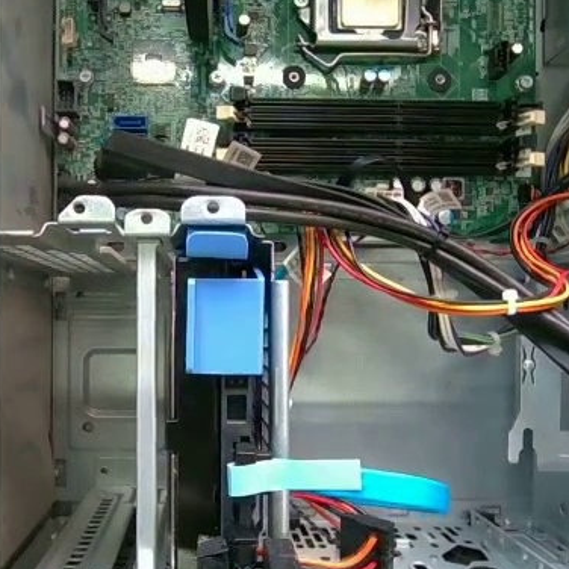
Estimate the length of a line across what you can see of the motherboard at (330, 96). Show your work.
Actual size ≈ 24.3 cm
Opposite edges: (58, 96), (534, 96)
Size in the image = 534 - 58 = 476 px
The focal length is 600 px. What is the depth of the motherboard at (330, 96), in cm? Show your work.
Depth = focal length · actual size / size in the image = 600 · 24.3 / 476 = 30.6 cm
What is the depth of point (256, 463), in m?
0.157
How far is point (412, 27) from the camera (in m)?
0.299
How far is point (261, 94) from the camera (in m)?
0.302
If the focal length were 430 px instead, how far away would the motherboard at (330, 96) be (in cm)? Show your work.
Depth = focal length · actual size / size in the image = 430 · 24.3 / 476 = 22.0 cm
